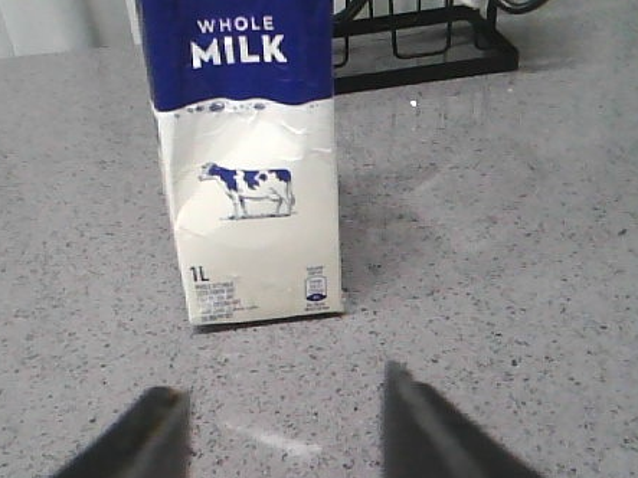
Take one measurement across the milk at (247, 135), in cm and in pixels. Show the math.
Real size ≈ 7.0 cm
Edges: (159, 139), (335, 133)
Apparent size = √((335 − 159)² + (139 − 133)²) = 176 px
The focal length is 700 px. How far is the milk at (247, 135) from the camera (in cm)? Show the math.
Depth = focal length × real size / apparent size = 700 × 7.0 / 176 = 27.8 cm
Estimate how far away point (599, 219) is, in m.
0.380
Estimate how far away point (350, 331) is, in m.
0.329
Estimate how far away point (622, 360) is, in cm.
29.7
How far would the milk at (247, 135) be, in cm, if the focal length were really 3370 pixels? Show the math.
Depth = focal length × real size / apparent size = 3370 × 7.0 / 176 = 134.0 cm
